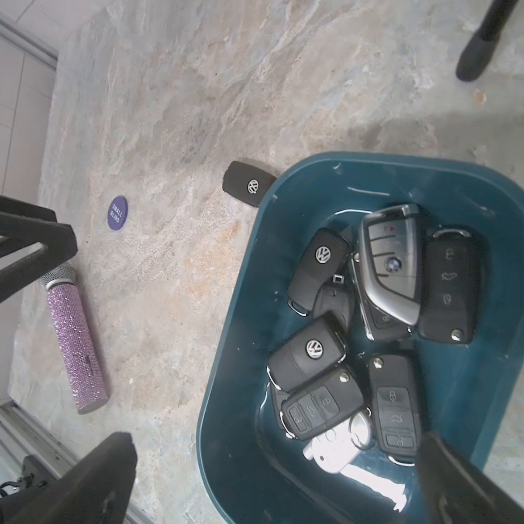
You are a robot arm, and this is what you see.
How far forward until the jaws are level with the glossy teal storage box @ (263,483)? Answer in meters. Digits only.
0.082
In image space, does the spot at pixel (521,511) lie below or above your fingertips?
below
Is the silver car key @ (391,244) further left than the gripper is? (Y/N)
N
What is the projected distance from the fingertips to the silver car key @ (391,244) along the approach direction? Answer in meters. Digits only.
0.126
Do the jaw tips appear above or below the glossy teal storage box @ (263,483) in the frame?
above
